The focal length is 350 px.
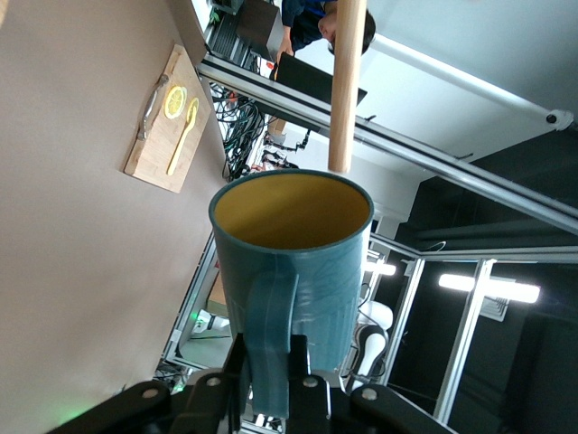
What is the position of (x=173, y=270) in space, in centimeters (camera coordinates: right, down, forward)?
(-45.2, 19.1, 133.8)

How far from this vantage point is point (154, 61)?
0.542 metres

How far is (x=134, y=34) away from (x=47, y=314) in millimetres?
416

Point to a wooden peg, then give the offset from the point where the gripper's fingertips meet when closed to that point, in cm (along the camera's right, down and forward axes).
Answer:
(346, 86), offset (3.4, -12.1, -1.2)

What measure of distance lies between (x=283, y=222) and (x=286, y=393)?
0.343 feet

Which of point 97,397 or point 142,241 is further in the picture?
point 97,397

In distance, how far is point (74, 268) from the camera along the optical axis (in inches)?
21.41

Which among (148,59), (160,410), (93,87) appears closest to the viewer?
(160,410)

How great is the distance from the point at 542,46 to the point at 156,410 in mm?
3408

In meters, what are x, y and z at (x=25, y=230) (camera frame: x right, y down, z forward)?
(-0.303, 0.010, 0.395)

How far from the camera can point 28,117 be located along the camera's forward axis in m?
0.337

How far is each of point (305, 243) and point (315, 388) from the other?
123 mm

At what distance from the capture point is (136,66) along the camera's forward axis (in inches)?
19.56

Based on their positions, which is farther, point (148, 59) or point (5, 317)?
point (148, 59)

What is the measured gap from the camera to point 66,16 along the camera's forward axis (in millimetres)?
337

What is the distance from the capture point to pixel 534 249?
1.177 metres

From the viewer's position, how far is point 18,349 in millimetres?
474

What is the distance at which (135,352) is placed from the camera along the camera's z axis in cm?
120.6
